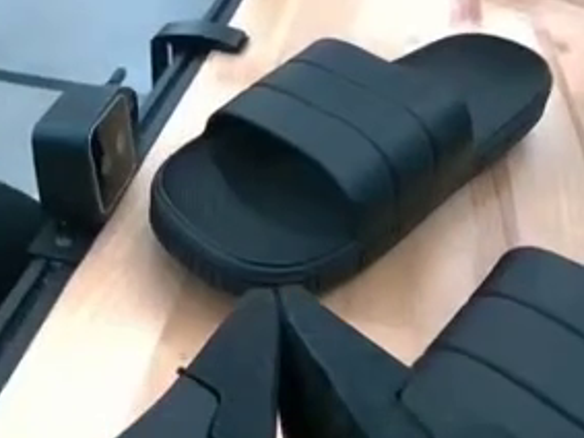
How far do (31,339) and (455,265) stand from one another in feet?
0.590

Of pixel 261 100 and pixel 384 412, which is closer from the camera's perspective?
pixel 384 412

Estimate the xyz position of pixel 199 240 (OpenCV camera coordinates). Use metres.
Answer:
(-0.036, 0.008, 0.252)

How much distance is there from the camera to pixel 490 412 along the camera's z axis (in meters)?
0.204

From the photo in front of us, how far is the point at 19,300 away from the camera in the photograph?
0.258 m

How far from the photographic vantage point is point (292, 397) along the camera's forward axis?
88 mm

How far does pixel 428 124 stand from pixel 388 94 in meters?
0.021

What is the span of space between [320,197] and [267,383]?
0.678 feet

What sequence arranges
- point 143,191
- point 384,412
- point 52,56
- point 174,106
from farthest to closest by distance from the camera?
point 52,56 → point 174,106 → point 143,191 → point 384,412

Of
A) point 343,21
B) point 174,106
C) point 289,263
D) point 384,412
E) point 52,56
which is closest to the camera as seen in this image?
point 384,412

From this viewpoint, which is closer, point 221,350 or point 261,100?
point 221,350

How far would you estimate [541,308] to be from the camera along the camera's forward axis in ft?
0.795

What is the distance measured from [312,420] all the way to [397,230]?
0.216 m

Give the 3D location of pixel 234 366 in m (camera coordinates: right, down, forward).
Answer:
(-0.007, 0.017, 0.076)

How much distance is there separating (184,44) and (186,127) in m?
0.107

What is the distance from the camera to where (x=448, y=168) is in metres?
0.300

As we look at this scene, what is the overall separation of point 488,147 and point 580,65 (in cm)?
19.1

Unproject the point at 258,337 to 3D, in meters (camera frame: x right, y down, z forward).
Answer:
(-0.004, 0.015, 0.085)

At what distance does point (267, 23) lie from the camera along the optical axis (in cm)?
48.7

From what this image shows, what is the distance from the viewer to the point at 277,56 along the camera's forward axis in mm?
449

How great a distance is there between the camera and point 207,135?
1.020ft

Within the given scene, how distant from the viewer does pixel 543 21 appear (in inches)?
21.14

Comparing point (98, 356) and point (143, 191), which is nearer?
point (98, 356)
